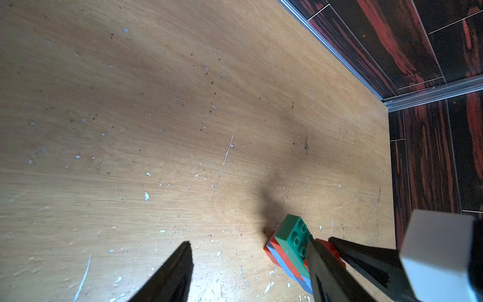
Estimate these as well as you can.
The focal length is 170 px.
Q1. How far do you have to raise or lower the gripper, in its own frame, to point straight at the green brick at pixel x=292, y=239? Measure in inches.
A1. Down: 2.7 in.

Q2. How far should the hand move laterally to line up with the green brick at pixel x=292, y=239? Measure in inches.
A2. Right: 1.9 in.

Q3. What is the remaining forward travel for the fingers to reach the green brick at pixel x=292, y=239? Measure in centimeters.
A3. 5.9 cm.

